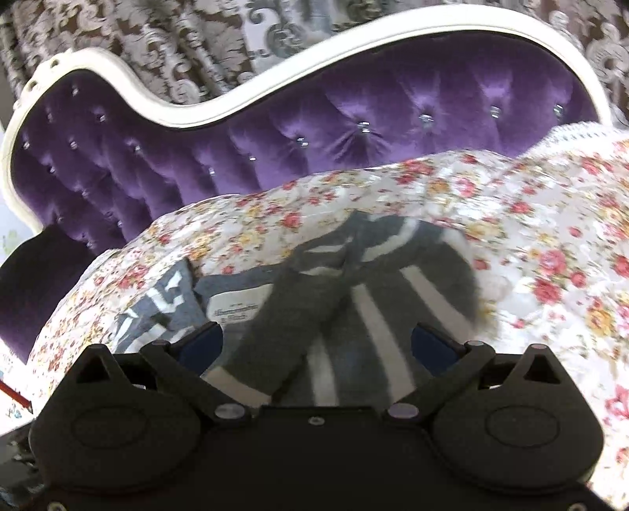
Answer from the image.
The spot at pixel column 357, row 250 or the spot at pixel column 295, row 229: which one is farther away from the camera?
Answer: spot at pixel column 295, row 229
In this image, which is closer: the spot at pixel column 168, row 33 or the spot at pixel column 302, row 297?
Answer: spot at pixel column 302, row 297
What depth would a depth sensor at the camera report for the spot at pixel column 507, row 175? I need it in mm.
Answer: 266
